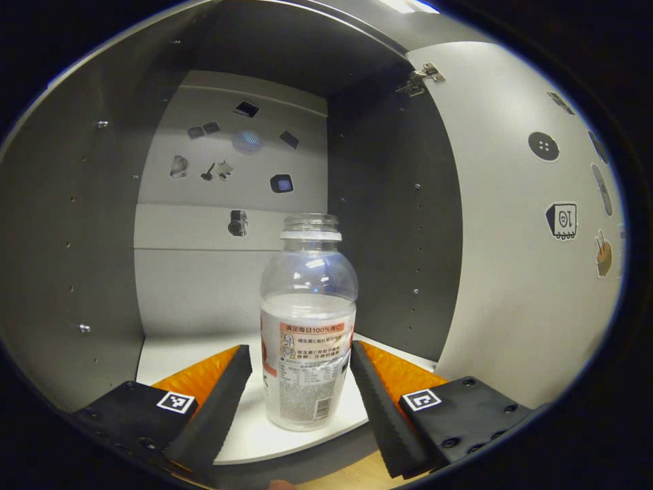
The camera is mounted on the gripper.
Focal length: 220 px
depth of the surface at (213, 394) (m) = 0.07
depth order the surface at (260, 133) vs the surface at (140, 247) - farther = surface at (260, 133)
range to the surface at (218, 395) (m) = 0.07
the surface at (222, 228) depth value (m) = 0.31
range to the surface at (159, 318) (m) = 0.25
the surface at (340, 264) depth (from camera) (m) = 0.13
